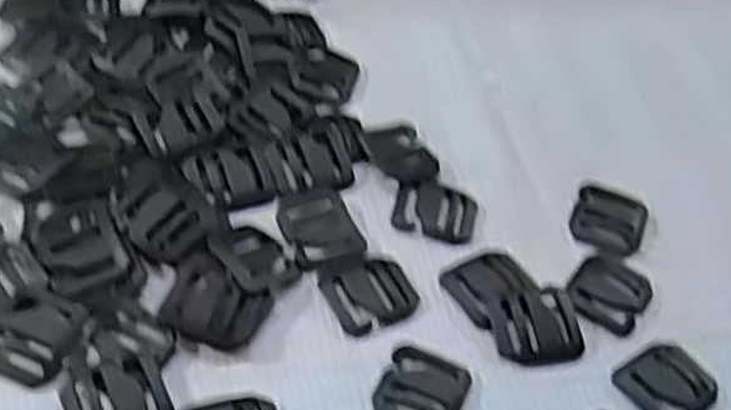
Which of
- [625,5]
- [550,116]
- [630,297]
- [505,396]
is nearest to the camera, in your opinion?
[505,396]

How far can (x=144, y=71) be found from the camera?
0.433 meters

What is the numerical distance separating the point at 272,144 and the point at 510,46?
14.9 centimetres

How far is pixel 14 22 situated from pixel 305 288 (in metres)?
0.200

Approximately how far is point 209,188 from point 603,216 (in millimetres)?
170

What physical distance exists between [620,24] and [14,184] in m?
0.323

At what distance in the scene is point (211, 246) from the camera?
370 millimetres

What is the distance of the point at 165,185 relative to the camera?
0.387m

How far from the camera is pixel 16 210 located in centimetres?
37.9

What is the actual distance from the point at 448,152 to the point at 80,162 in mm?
164

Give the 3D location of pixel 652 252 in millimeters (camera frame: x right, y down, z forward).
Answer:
(121, 20, 419)

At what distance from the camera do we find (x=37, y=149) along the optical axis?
40.0 cm

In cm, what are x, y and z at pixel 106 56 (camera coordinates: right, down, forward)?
(-12.0, -6.9, 43.7)

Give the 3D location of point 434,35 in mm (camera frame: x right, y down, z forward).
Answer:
(35, -86, 490)

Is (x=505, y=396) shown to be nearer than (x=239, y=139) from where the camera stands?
Yes

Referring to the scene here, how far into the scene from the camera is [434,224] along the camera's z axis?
41.0cm

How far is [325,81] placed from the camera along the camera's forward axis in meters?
0.453

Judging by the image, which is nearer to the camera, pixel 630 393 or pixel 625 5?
pixel 630 393

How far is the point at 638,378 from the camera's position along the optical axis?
374mm

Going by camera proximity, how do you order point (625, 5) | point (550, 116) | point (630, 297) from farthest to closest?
point (625, 5) → point (550, 116) → point (630, 297)

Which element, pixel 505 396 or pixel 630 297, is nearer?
pixel 505 396

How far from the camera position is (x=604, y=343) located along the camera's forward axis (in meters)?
0.385

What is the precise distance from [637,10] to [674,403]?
0.244 meters
